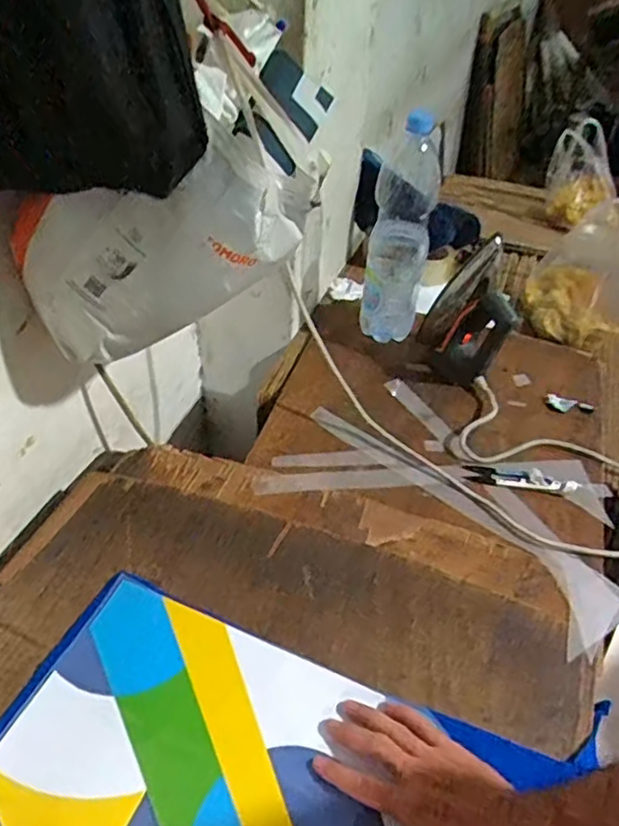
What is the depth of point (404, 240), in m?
0.870
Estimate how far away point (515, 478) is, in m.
0.818
